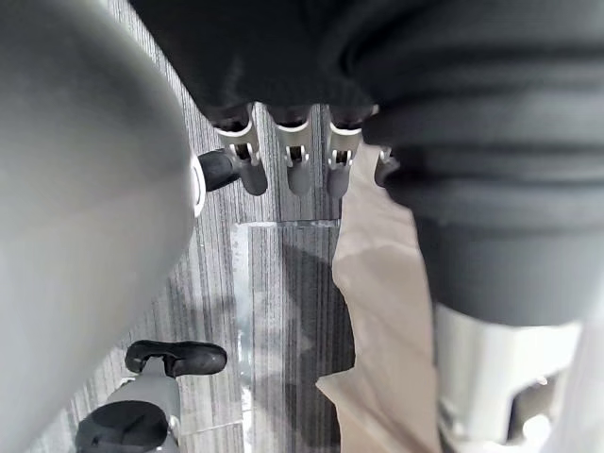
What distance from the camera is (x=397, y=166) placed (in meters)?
0.062

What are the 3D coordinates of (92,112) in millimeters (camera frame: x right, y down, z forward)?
(-91, -51, 120)

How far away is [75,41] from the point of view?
11.5cm

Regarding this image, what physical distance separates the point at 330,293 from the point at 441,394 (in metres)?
0.644

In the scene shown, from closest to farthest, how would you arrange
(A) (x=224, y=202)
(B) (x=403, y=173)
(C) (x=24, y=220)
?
1. (B) (x=403, y=173)
2. (C) (x=24, y=220)
3. (A) (x=224, y=202)

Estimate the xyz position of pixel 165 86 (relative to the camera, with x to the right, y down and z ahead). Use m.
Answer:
(-0.093, -0.096, 0.184)

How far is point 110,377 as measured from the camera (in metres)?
0.636

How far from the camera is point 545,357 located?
58 millimetres

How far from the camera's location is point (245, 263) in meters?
0.644

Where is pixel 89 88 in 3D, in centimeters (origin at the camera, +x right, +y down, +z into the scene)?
(-9.2, -6.1, 11.9)

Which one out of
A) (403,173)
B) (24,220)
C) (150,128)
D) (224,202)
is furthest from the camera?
(224,202)

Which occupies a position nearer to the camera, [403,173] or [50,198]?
[403,173]

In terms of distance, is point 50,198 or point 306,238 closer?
point 50,198

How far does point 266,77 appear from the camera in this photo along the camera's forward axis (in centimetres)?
7.0

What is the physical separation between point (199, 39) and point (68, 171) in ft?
0.281

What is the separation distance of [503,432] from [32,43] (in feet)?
0.605

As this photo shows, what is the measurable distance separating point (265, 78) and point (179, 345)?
2.129ft

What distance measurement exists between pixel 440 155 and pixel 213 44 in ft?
0.176

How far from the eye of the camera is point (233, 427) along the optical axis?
2.320ft

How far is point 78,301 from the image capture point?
0.408ft

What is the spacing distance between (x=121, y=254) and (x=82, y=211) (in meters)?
0.032

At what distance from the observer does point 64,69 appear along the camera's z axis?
0.109 m

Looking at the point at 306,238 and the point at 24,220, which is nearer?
the point at 24,220
